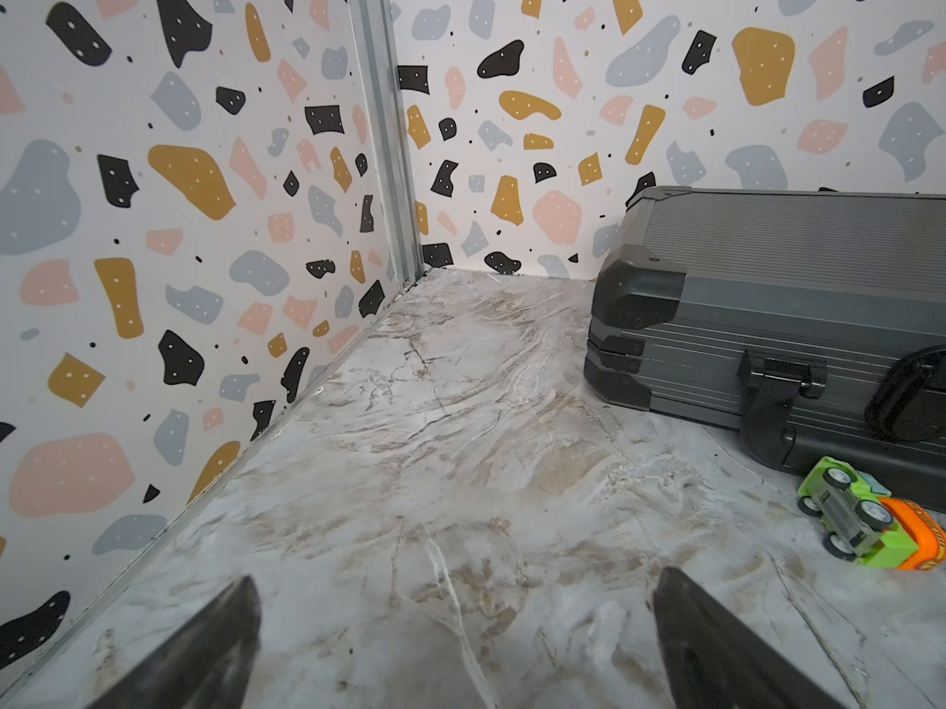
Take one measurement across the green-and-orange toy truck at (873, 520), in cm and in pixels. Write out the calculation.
True size ≈ 3.7 cm
Opposite edges: (848, 560), (890, 495)
Apparent size = sqrt((890 - 848)^2 + (560 - 495)^2) = 77 px
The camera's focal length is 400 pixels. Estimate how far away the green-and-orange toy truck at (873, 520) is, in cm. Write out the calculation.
Distance = focal length * true size / apparent size = 400 * 3.7 / 77 = 19.2 cm
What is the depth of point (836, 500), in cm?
20.2
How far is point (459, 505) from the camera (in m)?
0.244
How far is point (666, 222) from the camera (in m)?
0.305
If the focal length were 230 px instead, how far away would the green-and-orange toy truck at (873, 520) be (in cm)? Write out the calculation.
Distance = focal length * true size / apparent size = 230 * 3.7 / 77 = 11.1 cm
